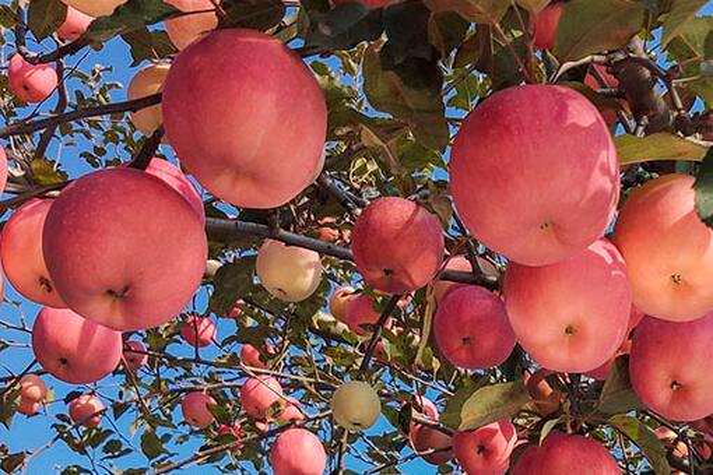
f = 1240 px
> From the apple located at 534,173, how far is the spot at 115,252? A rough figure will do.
20 cm
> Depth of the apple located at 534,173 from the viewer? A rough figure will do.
56 cm
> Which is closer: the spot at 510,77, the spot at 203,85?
the spot at 203,85
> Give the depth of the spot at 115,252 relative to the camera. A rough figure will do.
59 cm
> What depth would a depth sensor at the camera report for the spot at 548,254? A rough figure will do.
59 cm
